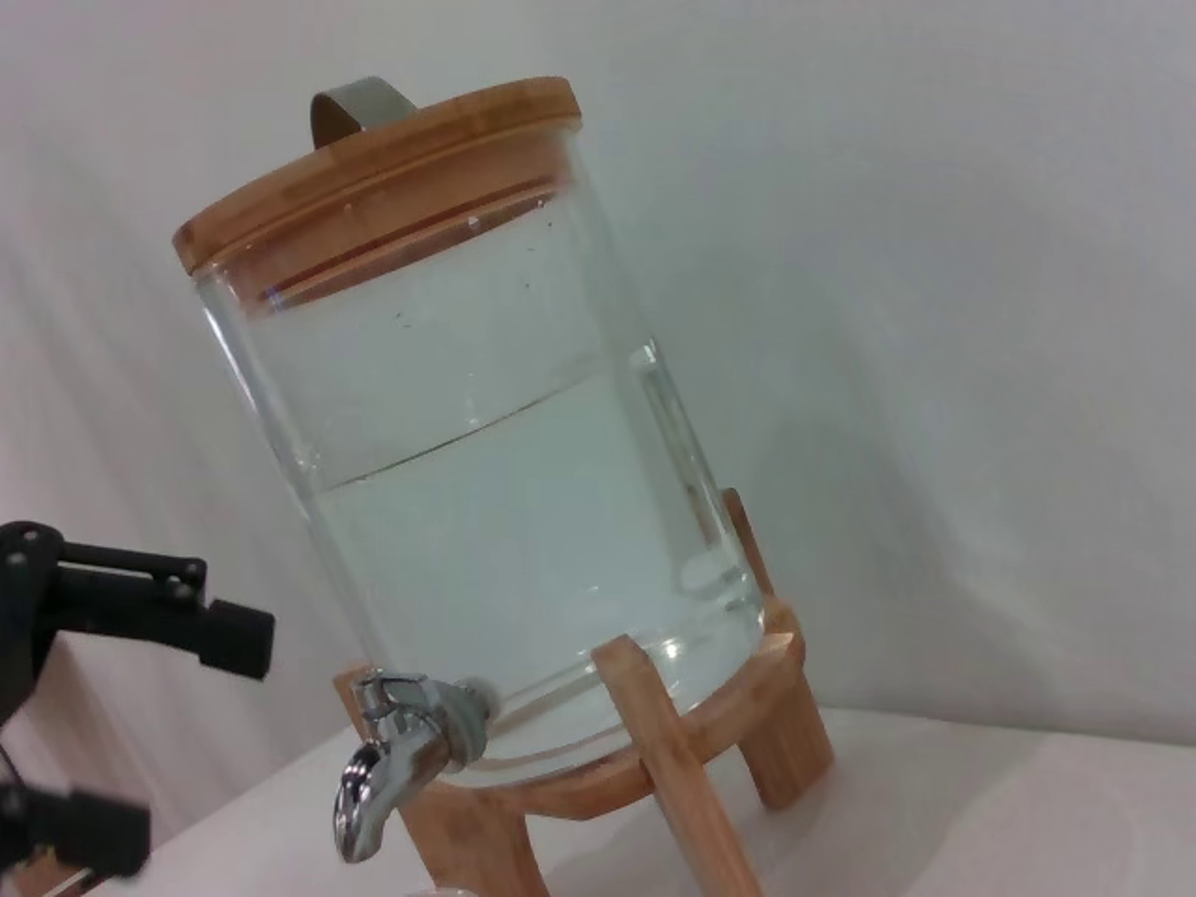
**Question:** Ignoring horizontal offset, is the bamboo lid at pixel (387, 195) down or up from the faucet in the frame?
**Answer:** up

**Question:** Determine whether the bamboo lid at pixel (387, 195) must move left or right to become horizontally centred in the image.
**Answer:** right

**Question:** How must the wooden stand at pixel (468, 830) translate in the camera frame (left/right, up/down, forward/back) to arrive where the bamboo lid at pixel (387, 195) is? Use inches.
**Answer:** 0.4 left / 9.8 up / 4.9 back

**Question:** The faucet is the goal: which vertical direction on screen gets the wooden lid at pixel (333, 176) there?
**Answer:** down

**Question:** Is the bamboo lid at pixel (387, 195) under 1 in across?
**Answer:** No

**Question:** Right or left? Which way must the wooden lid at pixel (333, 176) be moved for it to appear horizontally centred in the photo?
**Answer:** right

